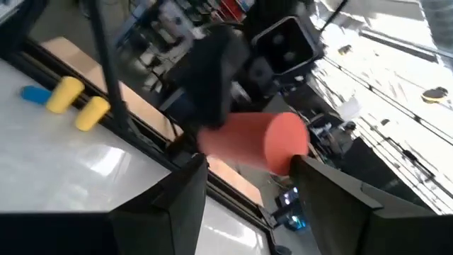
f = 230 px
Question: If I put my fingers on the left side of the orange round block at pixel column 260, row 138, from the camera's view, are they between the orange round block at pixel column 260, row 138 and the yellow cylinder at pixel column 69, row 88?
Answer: yes

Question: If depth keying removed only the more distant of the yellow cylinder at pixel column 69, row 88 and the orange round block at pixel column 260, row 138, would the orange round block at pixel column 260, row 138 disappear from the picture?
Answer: no

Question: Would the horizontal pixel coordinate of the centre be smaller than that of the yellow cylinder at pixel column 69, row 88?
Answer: no

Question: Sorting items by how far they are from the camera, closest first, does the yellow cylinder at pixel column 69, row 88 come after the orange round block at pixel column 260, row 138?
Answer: yes

